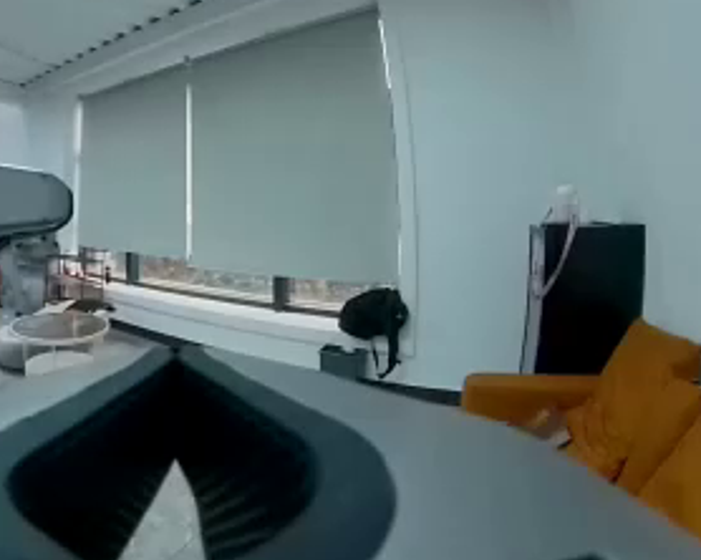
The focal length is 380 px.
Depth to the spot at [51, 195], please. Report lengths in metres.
around 0.114 metres

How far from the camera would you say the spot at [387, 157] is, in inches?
around 96.7 inches

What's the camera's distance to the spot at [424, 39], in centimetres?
around 212.4 centimetres

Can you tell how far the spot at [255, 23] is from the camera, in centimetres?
around 243.1 centimetres

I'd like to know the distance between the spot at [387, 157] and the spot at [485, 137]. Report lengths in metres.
around 0.613 metres

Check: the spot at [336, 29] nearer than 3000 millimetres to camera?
yes

